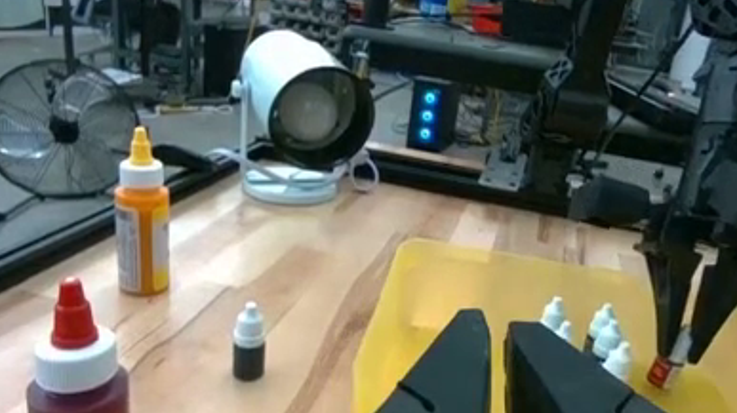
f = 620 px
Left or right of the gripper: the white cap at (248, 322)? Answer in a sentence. Relative to the gripper, the white cap at (248, 322) is on the left.
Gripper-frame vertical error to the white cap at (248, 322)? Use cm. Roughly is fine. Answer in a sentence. In the gripper's frame, the vertical correction needed to align with the white cap at (248, 322) is 13 cm down.
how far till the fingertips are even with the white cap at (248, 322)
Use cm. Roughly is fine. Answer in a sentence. Depth-wise, along the approach, the white cap at (248, 322) lies in front of the fingers by 25 cm.
